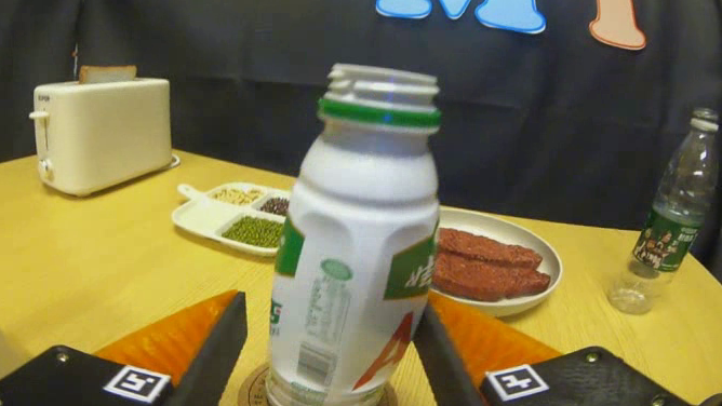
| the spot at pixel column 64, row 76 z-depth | 74cm. |
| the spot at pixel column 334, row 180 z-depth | 10cm. |
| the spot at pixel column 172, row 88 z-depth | 78cm. |
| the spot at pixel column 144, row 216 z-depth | 39cm. |
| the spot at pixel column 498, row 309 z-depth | 26cm. |
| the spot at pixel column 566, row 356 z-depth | 8cm. |
